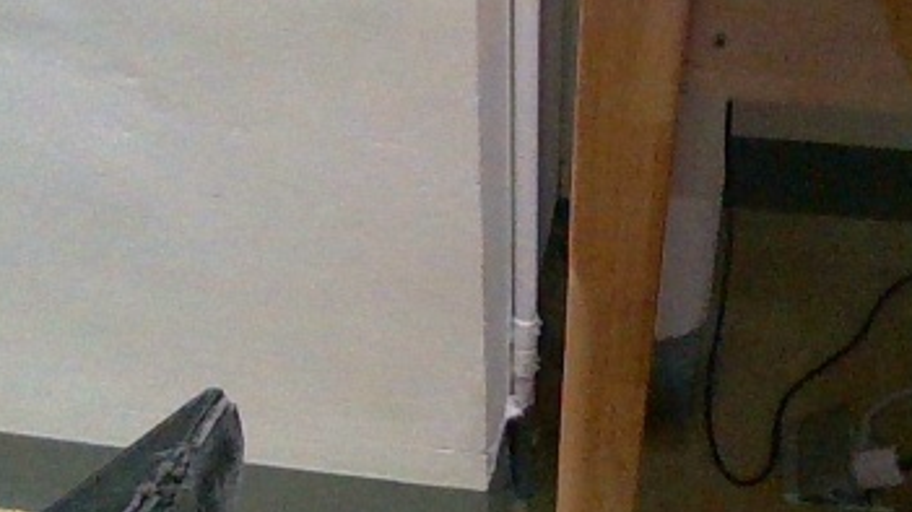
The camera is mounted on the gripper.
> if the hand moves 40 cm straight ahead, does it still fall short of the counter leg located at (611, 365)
No.
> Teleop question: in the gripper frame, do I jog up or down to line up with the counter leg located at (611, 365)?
Down.
